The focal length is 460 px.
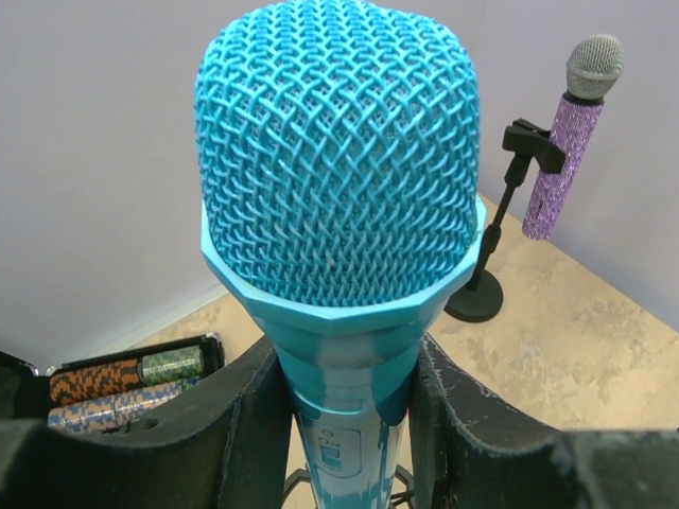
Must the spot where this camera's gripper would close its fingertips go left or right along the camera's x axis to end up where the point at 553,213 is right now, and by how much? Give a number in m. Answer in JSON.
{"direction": "right", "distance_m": 0.250}

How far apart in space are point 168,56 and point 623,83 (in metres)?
0.598

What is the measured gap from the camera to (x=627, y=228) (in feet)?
2.321

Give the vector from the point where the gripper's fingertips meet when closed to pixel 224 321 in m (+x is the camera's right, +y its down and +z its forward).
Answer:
(-0.170, 0.072, 0.526)

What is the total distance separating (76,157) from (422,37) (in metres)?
0.504

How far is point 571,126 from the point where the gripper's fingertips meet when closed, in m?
0.411

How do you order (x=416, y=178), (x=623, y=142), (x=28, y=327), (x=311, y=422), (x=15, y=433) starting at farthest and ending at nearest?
(x=623, y=142) → (x=28, y=327) → (x=311, y=422) → (x=416, y=178) → (x=15, y=433)

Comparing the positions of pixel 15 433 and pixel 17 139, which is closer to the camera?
pixel 15 433

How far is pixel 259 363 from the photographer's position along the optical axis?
107mm

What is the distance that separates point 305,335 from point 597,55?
0.455 m

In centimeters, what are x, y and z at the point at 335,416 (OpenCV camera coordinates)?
(-0.1, 3.7, 10.5)

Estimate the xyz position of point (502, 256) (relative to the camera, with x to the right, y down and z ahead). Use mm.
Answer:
(287, 3, 781)

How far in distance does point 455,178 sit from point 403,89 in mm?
15

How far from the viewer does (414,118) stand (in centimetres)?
6.0

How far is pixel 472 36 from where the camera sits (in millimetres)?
762

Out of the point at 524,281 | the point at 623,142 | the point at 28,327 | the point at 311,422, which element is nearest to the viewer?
the point at 311,422

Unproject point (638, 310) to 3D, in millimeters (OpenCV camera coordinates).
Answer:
(494, 92, 712)

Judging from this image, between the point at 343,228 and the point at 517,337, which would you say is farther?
the point at 517,337

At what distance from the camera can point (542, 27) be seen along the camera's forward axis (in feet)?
2.227

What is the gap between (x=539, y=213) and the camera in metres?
0.528

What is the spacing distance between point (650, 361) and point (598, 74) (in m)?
0.470

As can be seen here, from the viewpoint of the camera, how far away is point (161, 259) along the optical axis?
0.626m

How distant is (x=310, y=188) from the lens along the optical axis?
61 mm

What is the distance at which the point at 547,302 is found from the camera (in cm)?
71.7

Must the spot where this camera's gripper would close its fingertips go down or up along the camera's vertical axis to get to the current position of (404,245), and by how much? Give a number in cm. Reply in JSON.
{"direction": "up", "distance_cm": 2.7}

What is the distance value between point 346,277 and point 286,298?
1.0 cm

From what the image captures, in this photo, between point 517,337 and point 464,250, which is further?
point 517,337
